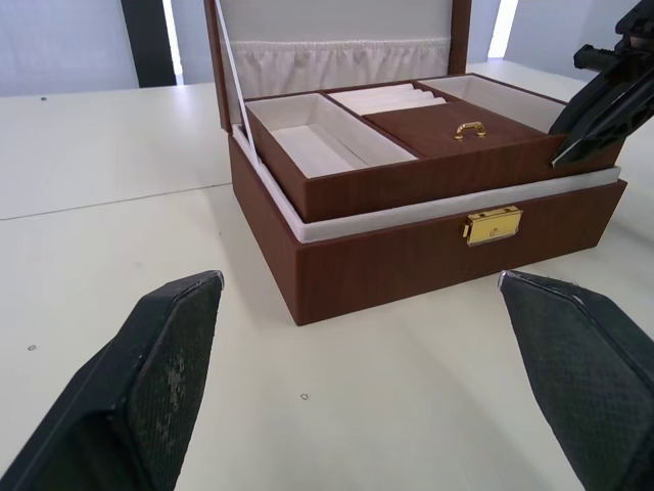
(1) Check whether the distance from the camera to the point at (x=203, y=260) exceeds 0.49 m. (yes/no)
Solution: No
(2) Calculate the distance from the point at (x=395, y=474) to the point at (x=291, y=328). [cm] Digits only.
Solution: 8.6
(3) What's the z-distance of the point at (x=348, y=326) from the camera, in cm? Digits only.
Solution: 21.1
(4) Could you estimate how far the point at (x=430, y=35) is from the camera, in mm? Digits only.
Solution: 368
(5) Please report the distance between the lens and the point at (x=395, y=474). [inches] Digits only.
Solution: 5.8
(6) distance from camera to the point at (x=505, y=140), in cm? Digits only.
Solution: 24.6
